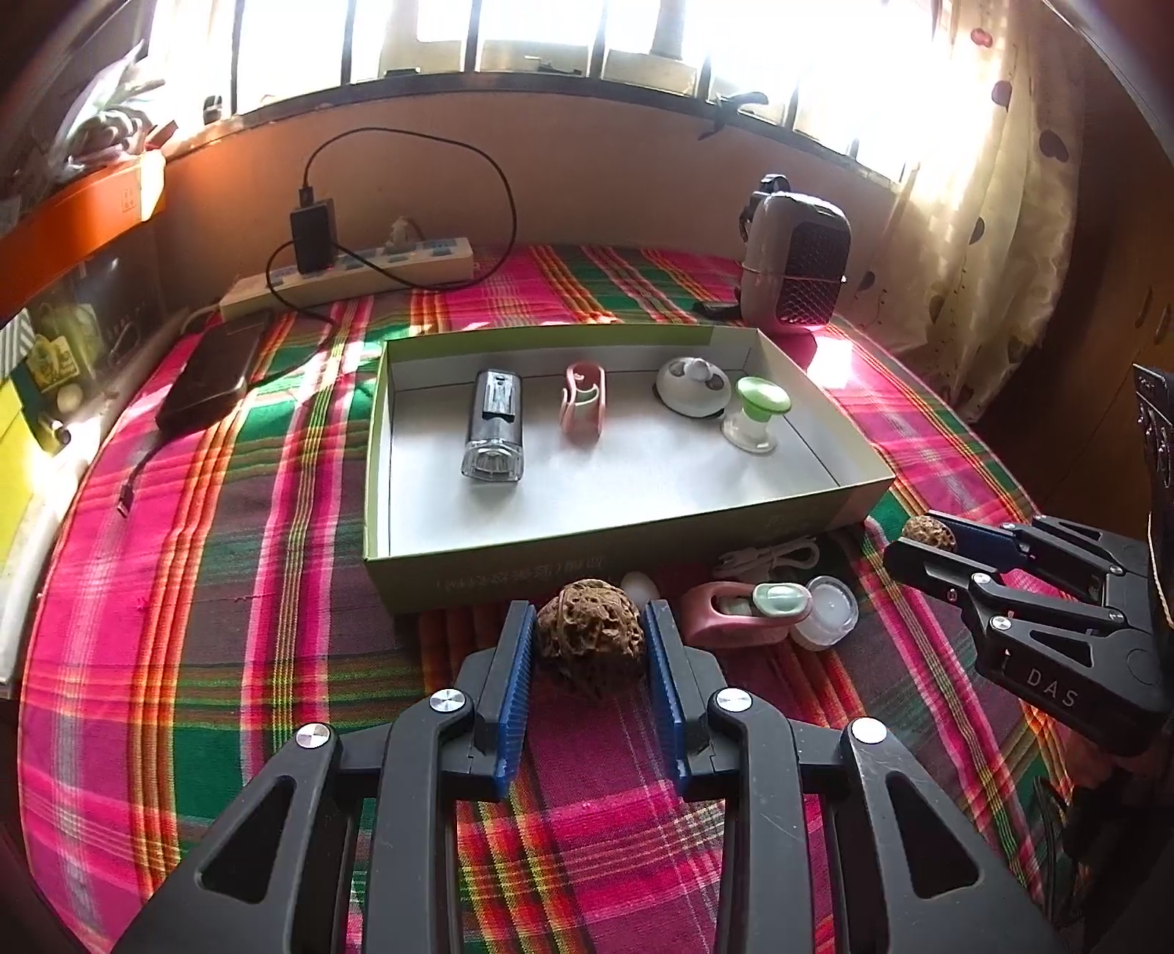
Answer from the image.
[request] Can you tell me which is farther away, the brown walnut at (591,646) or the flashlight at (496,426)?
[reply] the flashlight
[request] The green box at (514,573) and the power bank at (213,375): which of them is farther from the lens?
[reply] the power bank
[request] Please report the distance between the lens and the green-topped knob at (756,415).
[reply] 0.234 m
